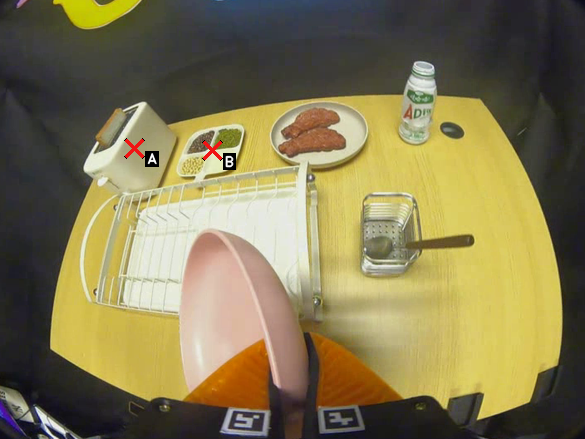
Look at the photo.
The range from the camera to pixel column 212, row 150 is 58.5 centimeters.
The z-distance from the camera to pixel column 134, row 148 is 49.3 centimeters.
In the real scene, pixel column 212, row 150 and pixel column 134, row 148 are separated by 18.0 centimeters, point to point.
